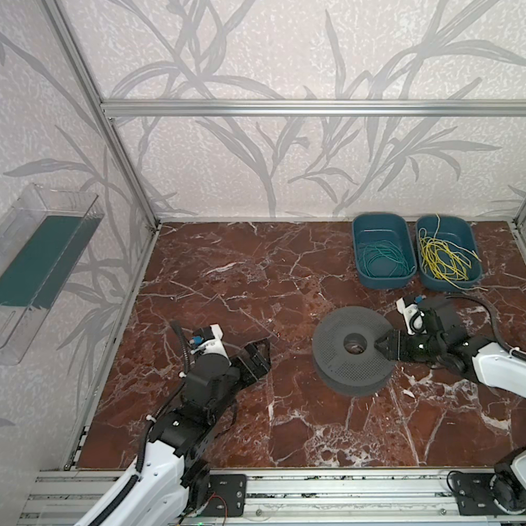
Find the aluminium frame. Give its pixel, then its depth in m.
(140, 190), 1.157 m
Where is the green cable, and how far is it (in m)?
(379, 263), 1.139 m
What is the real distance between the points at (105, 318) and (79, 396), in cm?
20.4
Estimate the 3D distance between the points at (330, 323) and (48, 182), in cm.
68.7
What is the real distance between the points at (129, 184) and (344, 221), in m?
0.65
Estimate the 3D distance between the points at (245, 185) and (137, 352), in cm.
55.2
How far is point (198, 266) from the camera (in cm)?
113.5
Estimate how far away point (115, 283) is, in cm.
108.3
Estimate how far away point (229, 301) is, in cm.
105.1
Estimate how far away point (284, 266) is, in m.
1.13
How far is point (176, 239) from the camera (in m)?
1.19
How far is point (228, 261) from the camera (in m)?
1.14
